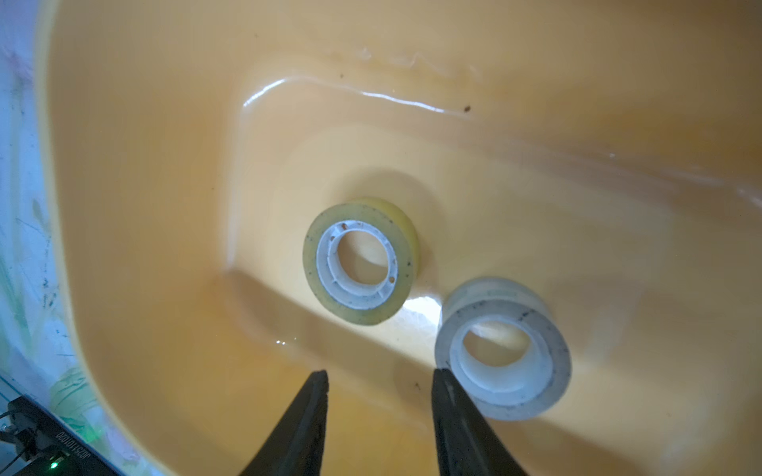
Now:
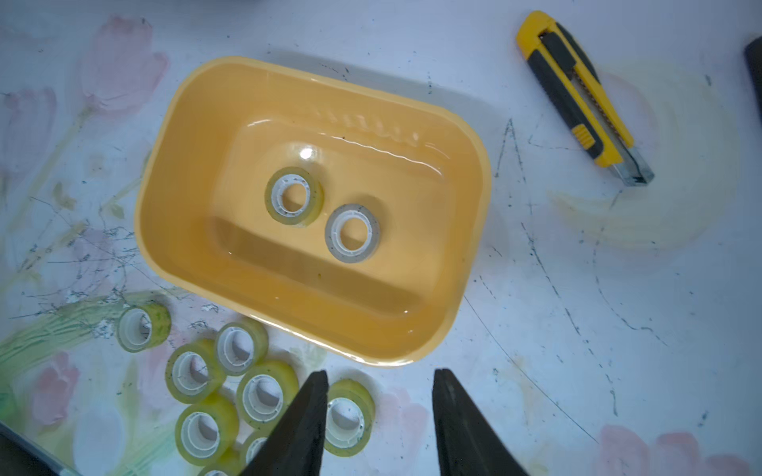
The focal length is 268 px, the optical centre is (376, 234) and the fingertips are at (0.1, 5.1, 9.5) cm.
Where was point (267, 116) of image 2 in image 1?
[286, 71]
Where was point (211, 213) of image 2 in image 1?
[227, 266]
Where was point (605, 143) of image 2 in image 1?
out of view
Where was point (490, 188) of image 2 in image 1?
out of view
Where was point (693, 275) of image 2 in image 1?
out of view
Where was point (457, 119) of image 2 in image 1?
out of view
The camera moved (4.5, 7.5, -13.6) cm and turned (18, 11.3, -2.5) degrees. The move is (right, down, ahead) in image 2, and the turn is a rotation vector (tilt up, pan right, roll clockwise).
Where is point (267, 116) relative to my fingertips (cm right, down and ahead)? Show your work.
Match in image 1: (286, 71)
Lens distortion: small, but non-square pixels can throw off triangulation
Depth ~ 25.7 cm
Right of the camera ~ -10.4 cm
Down from the camera ~ -10.5 cm
Offset = (right, down, depth) - fingertips = (-10.4, -10.5, 25.7) - (0.1, 5.1, 9.5) = (-10.5, -15.6, 16.2) cm
If I closed now, would that point be between the fingertips? no
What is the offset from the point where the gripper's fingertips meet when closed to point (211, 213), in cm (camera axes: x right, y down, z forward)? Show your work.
Match in image 1: (227, 266)
Lens distortion: small
With the camera's turn undone = (227, 266) rotated by (-18, -11.3, 2.5) degrees = (124, 361)
Shift in y = 361 - 213 = 148 px
Pixels from centre = 361 - 234 = 127 px
Depth = (focal length * move down - pixels from centre * move ahead) / shift = (268 * 7.5 - 127 * (-13.6)) / 148 = (2010 - (-1727.2)) / 148 = 3737.2 / 148 = 25.3 cm
Right of the camera ~ -15.6 cm
Down from the camera ~ -1.8 cm
Offset = (right, down, depth) - fingertips = (-15.6, -1.8, 25.3) - (0.1, 5.1, 9.5) = (-15.7, -6.9, 15.8) cm
If I closed now, would that point be between the fingertips? no
